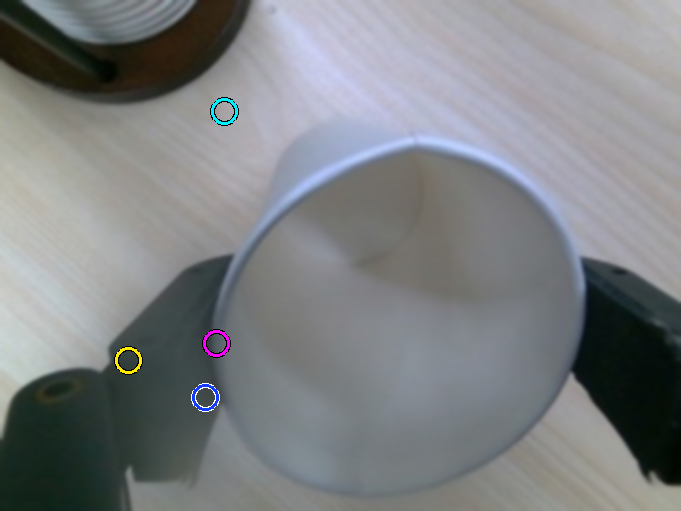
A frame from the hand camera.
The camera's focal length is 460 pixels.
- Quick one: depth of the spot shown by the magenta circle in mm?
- about 74 millimetres
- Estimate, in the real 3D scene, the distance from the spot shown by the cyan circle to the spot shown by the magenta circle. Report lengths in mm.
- about 127 millimetres
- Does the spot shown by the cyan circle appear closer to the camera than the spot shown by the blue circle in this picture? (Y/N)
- N
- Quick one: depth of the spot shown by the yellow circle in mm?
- about 63 millimetres
